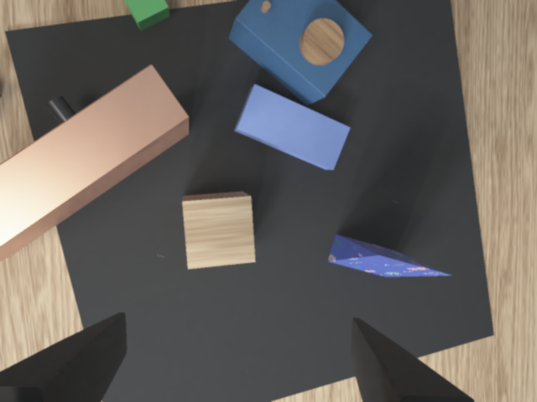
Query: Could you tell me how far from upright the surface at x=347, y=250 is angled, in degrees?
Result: 0
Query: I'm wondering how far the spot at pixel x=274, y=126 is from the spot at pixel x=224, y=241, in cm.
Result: 8.0
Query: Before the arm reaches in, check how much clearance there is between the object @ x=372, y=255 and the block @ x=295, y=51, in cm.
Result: 9.3
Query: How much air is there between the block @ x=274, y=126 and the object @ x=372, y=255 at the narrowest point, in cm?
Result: 4.7
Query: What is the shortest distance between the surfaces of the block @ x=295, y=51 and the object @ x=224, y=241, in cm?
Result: 7.3
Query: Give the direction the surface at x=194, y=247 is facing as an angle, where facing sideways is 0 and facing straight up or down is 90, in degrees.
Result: 90
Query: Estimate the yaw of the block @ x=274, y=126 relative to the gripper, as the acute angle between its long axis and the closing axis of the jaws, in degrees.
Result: 21
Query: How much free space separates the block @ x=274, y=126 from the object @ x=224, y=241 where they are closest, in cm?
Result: 3.6
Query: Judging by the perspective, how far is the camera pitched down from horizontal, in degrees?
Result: 78
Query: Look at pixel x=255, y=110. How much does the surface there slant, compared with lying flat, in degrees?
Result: 0
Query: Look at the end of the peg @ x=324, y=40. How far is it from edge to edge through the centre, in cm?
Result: 2.4
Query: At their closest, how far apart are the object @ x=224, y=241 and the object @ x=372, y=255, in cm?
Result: 6.0
